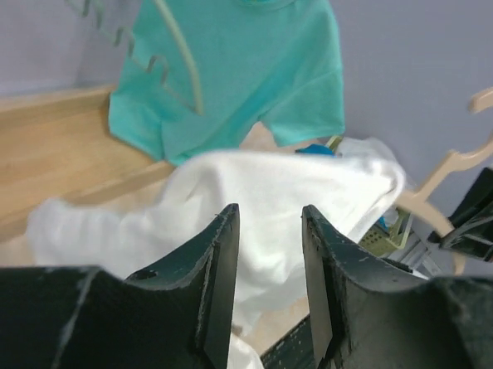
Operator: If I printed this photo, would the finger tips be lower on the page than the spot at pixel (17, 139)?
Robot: Yes.
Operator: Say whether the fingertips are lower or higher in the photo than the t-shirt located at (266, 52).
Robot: Lower.
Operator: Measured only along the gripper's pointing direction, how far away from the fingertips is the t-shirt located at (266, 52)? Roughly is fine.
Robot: 0.41 m.
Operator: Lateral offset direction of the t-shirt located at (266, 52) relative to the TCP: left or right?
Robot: Left.
